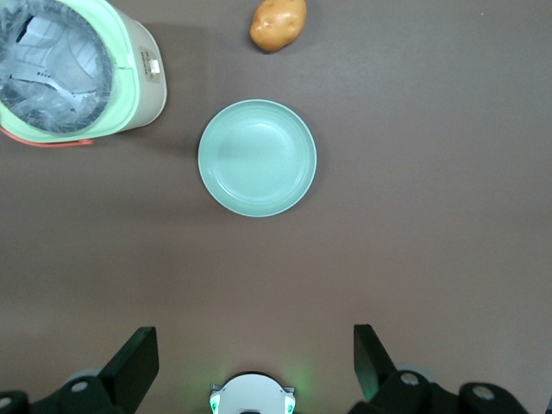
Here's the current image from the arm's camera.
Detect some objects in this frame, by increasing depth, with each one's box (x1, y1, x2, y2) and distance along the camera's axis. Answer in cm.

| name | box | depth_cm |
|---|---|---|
| white green trash bin | [0, 0, 167, 147] | 36.1 |
| potato | [249, 0, 307, 53] | 46.6 |
| turquoise plate | [198, 100, 317, 217] | 57.0 |

